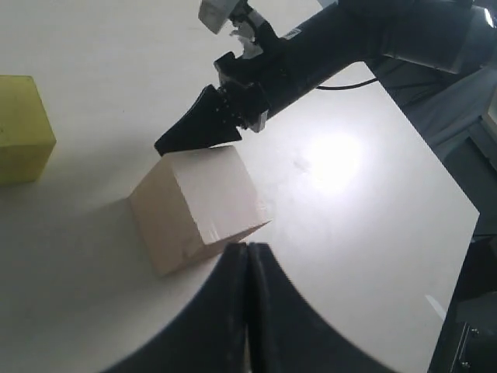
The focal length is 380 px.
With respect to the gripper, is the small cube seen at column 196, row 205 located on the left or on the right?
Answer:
left
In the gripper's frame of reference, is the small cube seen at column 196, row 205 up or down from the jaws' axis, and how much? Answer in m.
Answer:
down 0.057 m
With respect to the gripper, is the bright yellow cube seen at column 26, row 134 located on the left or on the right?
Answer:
left
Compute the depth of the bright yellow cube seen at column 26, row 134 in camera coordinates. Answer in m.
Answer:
0.270 m
